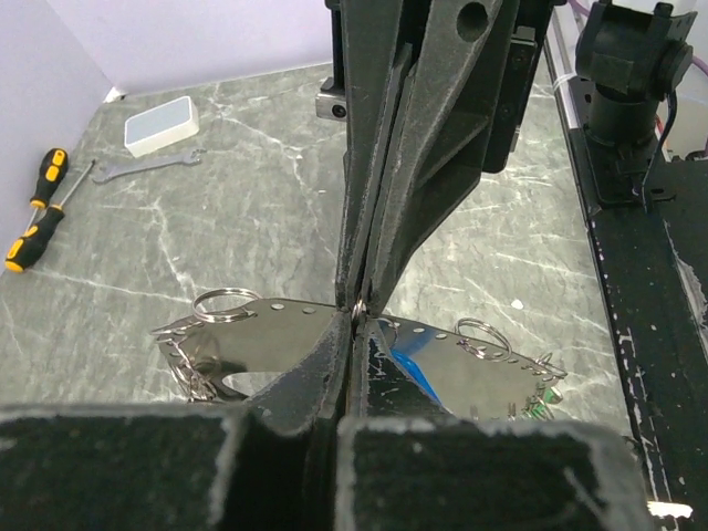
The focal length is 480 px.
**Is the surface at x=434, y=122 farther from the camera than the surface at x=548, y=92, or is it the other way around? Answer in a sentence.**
Depth comparison of the surface at x=434, y=122 and the surface at x=548, y=92: the farther is the surface at x=548, y=92.

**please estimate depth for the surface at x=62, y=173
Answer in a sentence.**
From the lens, the surface at x=62, y=173 is about 709mm away.

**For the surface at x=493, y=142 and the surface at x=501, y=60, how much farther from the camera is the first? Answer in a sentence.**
Depth-wise, the surface at x=493, y=142 exceeds the surface at x=501, y=60 by 28mm.

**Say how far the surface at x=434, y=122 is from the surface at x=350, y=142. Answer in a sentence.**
The estimated distance from the surface at x=350, y=142 to the surface at x=434, y=122 is 23mm.

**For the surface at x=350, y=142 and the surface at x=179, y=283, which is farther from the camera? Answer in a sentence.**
Comparing the surface at x=350, y=142 with the surface at x=179, y=283, the object at greater depth is the surface at x=179, y=283.

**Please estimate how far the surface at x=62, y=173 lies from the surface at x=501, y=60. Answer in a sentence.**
The segment joining the surface at x=62, y=173 and the surface at x=501, y=60 has a length of 738mm.

